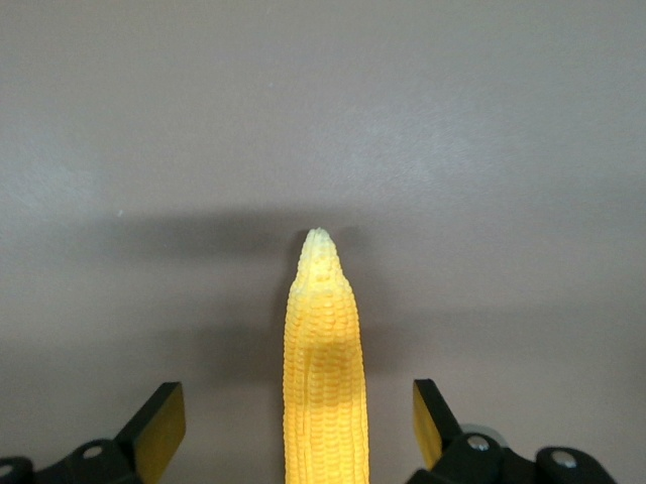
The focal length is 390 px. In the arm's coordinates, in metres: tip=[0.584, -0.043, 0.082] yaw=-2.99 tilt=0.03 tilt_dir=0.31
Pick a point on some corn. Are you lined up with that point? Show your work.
Corn: at (324, 378)
Going straight down, the gripper lands at: (306, 349)
Error right in the picture ~ 0.010 m
Error up in the picture ~ -0.016 m
Picture right, in the arm's axes = (cos(yaw), sin(yaw)) = (cos(-2.99), sin(-2.99)) = (-0.989, -0.151)
Picture up, in the arm's axes = (-sin(yaw), cos(yaw)) = (0.151, -0.989)
Move = error right * picture right + error up * picture up = 0.010 * (-0.989, -0.151) + (-0.016) * (0.151, -0.989) = (-0.012, 0.014) m
New position = tip + move = (0.584, -0.043) + (-0.012, 0.014) = (0.572, -0.029) m
Length of the move = sqrt((-0.012)**2 + 0.014**2) = 0.018 m
Lined up (within 0.02 m)? 0.018 < 0.02, so yes
